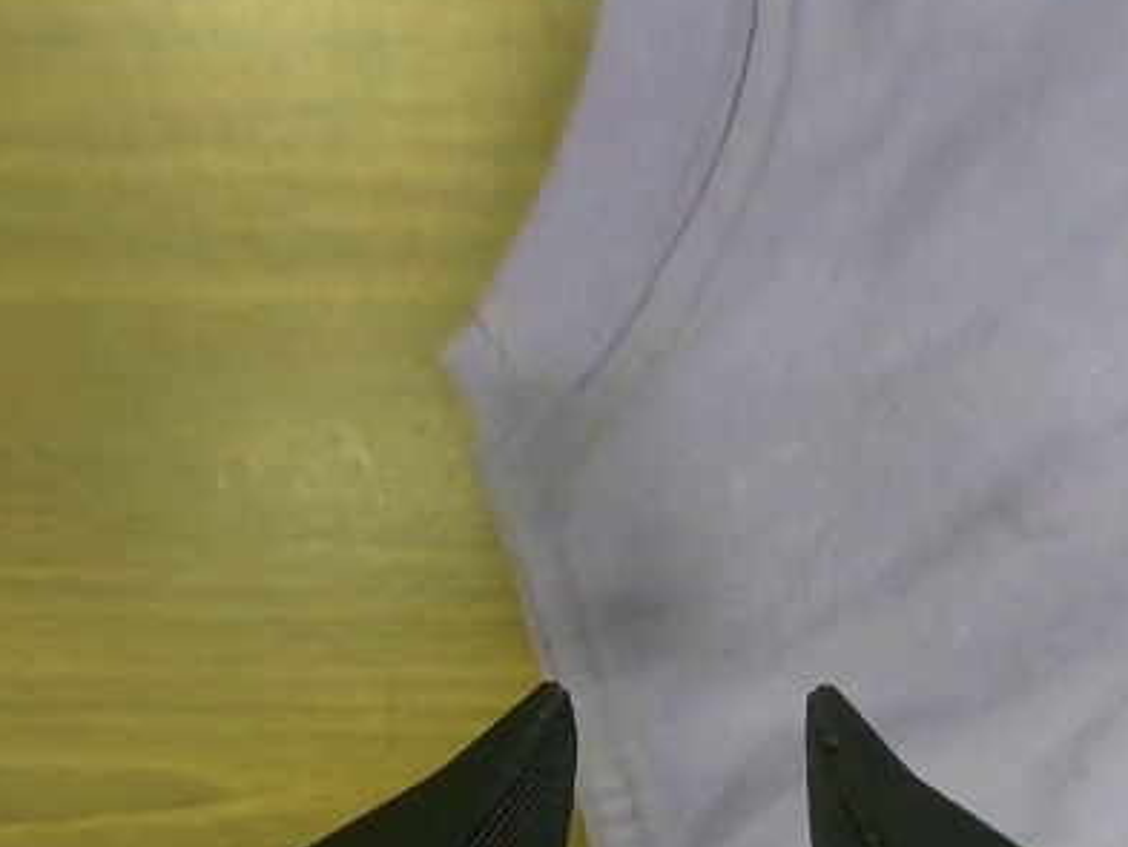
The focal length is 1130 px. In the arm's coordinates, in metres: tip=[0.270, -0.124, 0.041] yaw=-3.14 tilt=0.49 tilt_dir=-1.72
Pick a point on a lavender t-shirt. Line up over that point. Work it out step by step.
Lavender t-shirt: at (1057, 320)
Spot straight below the gripper: (675, 615)
Offset right in the image ~ 0.056 m
Offset up in the image ~ 0.045 m
Image right, in the arm's axes = (cos(yaw), sin(yaw)) = (cos(-3.14), sin(-3.14)) = (-1.000, -0.002)
Image up, in the arm's axes = (-sin(yaw), cos(yaw)) = (0.002, -1.000)
Move = offset right * image right + offset up * image up = 0.056 * (-1.000, -0.002) + 0.045 * (0.002, -1.000) = (-0.056, -0.045) m
New position = tip + move = (0.270, -0.124) + (-0.056, -0.045) = (0.214, -0.169) m
Distance to move = sqrt((-0.056)**2 + (-0.045)**2) = 0.072 m
Lined up to begin with (within 0.02 m)? 0.072 >= 0.02, so no
